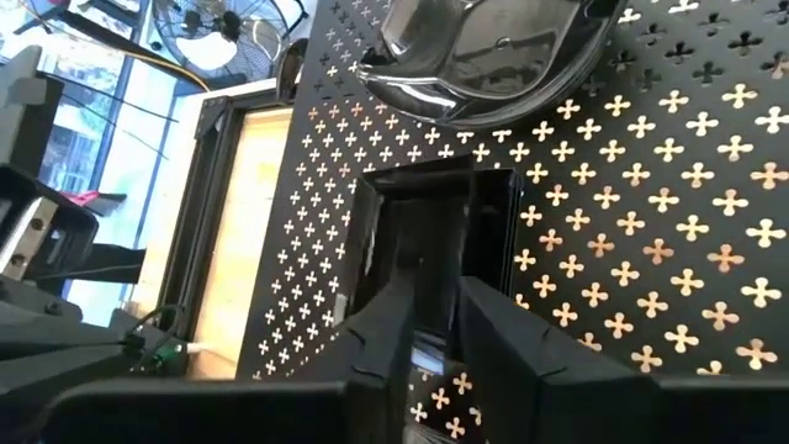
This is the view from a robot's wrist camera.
Question: How far are the pincers' tips from the flat square plate @ [430, 234]?
Answer: 1.8 inches

